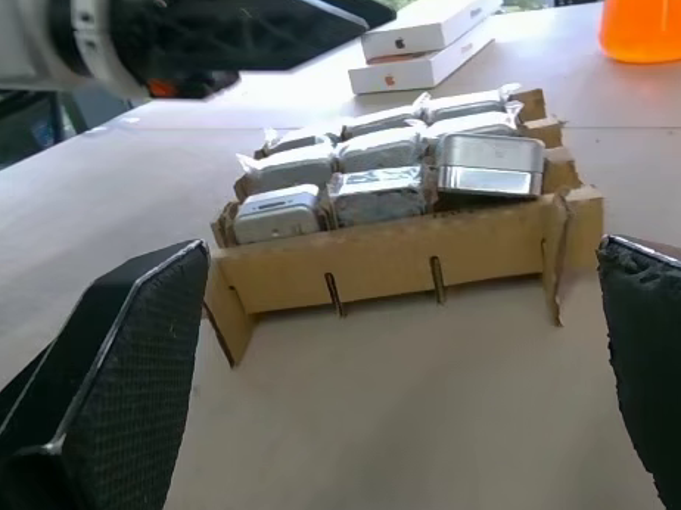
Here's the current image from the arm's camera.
viewer distance to the spot at pixel (313, 509): 7.1 inches
straight-line distance the cameras seen at (369, 170) to the spot at pixel (313, 509): 6.1 inches
camera-nearest of the spot at pixel (136, 392) and the cameras seen at (369, 170): The spot at pixel (136, 392)
Euclidean distance the spot at pixel (136, 392) to the spot at pixel (283, 55): 7.0 inches
the spot at pixel (74, 146) distance from viewpoint: 27.5 inches
distance camera to the spot at pixel (426, 0): 23.6 inches
the spot at pixel (283, 55) camera range: 8.7 inches
